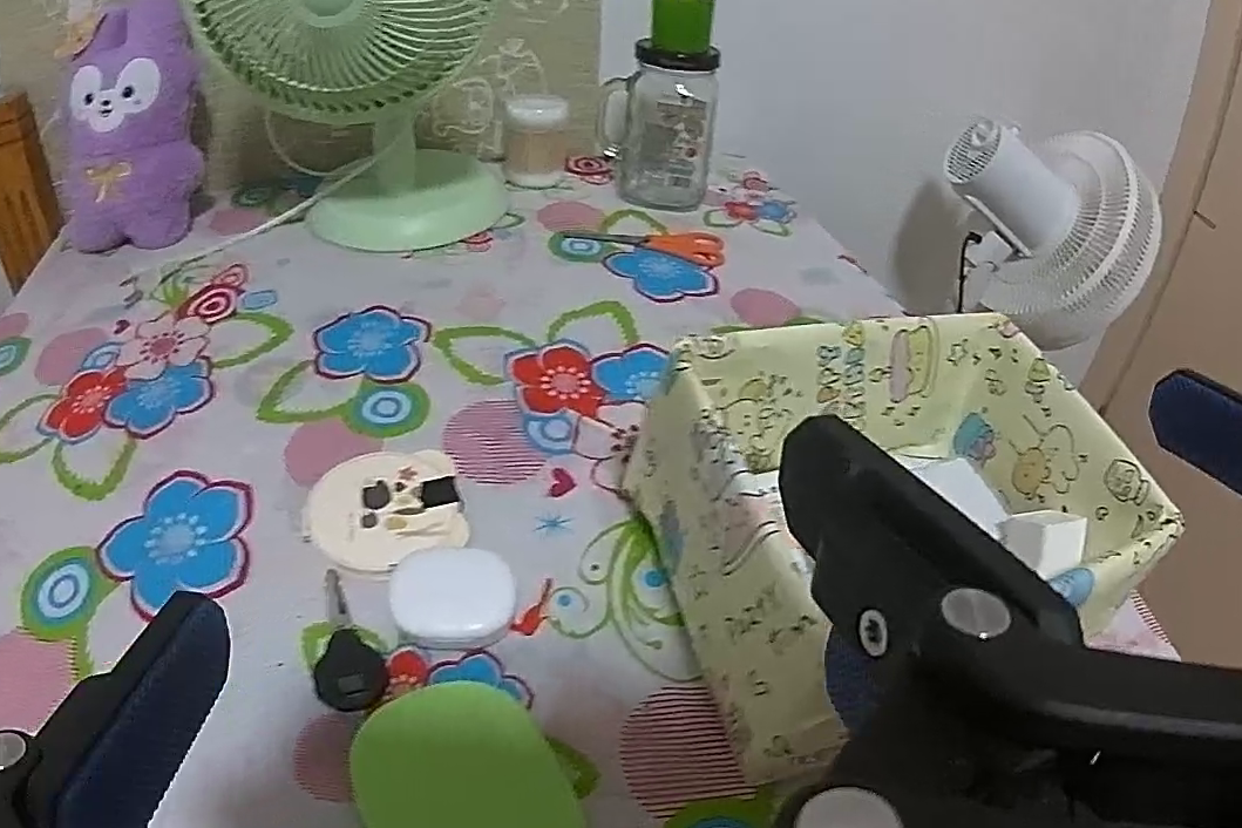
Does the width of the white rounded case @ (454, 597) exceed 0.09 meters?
Nope
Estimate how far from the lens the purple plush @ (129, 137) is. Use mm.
Roughly 506 millimeters
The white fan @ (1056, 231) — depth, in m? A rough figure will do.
Roughly 0.64 meters
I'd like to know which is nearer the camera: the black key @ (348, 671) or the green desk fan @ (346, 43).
The black key
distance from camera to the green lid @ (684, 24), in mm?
Roughly 510 millimeters
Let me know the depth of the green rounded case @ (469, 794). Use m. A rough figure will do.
Roughly 0.23 meters
